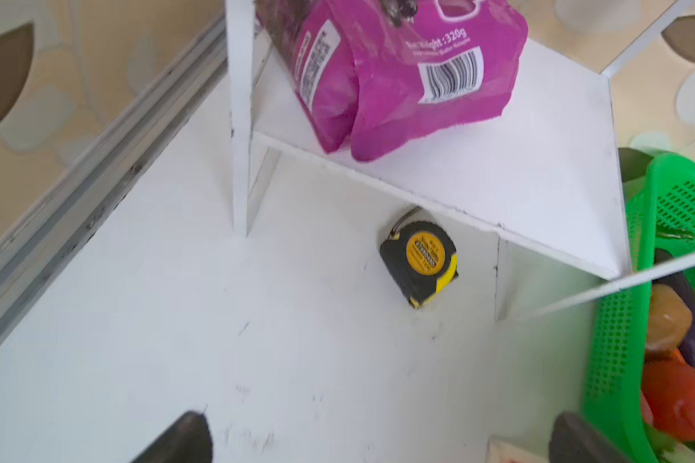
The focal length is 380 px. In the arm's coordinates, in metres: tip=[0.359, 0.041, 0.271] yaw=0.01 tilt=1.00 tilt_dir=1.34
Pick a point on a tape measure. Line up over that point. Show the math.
Tape measure: at (416, 250)
Going straight down, the gripper lands at: (267, 438)
Offset right in the image ≈ 0.119 m
Offset up in the image ≈ 0.151 m
Image right, in the arm's axes = (cos(yaw), sin(yaw)) = (cos(0.01), sin(0.01)) = (1.000, 0.010)
Image up, in the arm's axes = (-sin(yaw), cos(yaw)) = (-0.010, 1.000)
Move = offset right × image right + offset up × image up = 0.119 × (1.000, 0.010) + 0.151 × (-0.010, 1.000) = (0.117, 0.152) m
Target = tip + move = (0.359, 0.041) + (0.117, 0.152) = (0.476, 0.193) m
Length of the move = √(0.117² + 0.152²) = 0.192 m
Lined up to begin with (within 0.02 m)? 0.192 ≥ 0.02, so no
